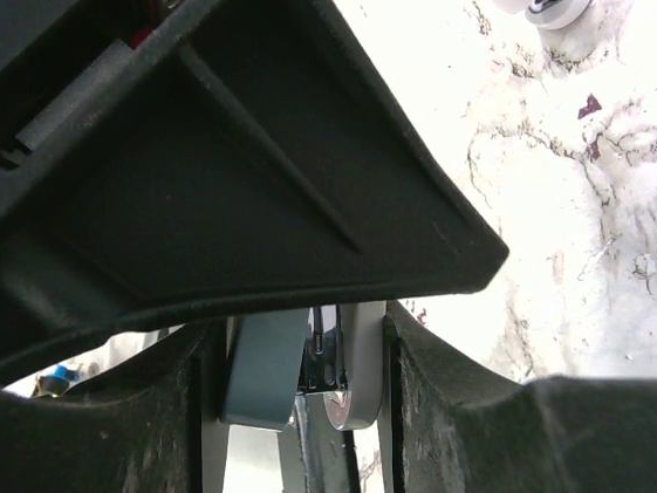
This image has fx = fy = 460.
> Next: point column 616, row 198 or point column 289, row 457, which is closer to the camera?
Point column 616, row 198, I think.
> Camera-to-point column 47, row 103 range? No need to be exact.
Around 8cm.
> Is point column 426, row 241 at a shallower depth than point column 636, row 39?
Yes.
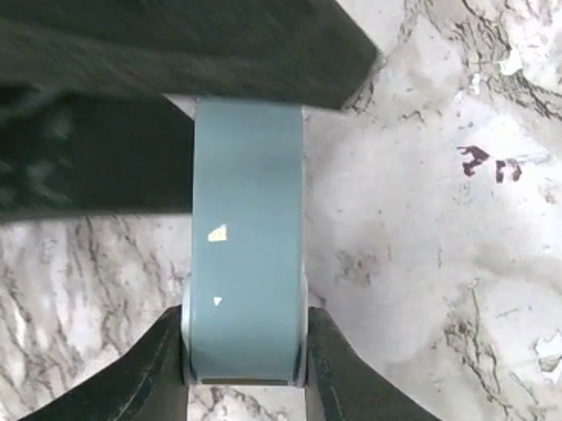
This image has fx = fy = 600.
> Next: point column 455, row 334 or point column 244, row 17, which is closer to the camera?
Point column 244, row 17, I think.
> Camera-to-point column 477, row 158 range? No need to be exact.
Around 20cm.
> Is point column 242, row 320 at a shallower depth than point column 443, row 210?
Yes.
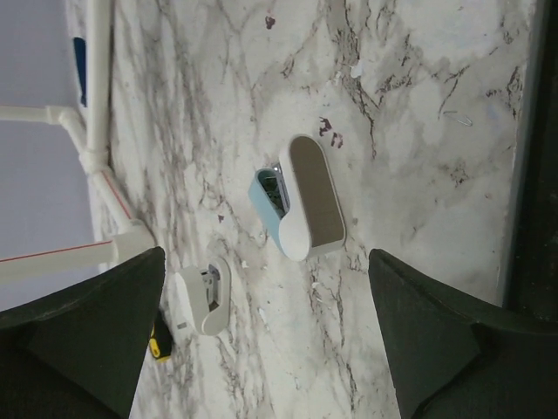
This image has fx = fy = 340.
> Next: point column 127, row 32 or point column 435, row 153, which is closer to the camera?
Point column 435, row 153, I think.
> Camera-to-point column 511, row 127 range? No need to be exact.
Around 12cm.
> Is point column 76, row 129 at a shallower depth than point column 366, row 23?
No.
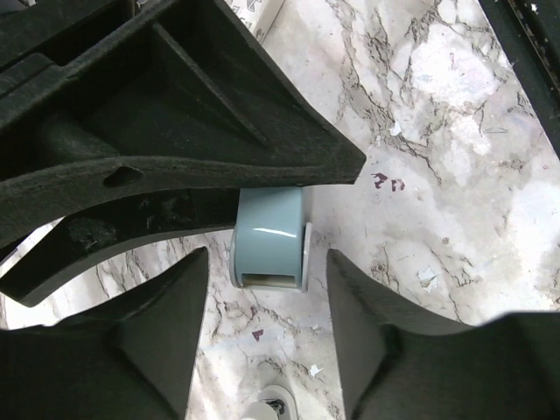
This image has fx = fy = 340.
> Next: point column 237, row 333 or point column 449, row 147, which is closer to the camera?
Point column 449, row 147, I think.
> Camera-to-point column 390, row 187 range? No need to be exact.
Around 22cm.
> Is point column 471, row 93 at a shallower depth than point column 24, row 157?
No.
